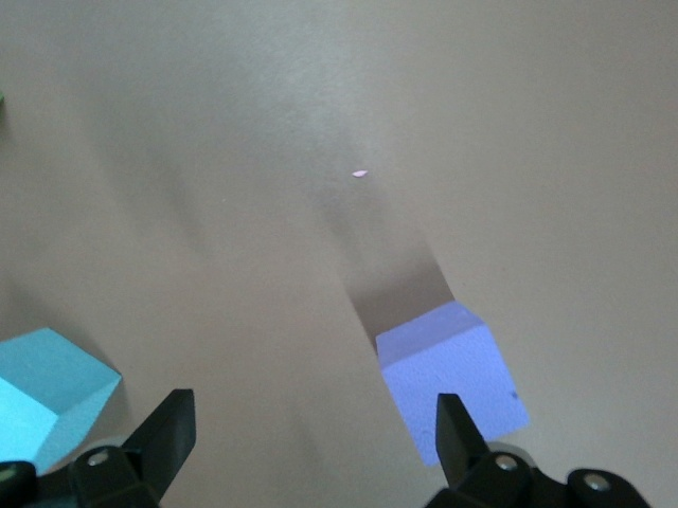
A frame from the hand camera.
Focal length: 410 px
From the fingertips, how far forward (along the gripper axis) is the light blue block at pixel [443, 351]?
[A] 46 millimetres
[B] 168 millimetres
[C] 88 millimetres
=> A
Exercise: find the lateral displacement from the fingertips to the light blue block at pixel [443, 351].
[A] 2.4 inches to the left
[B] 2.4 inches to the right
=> B
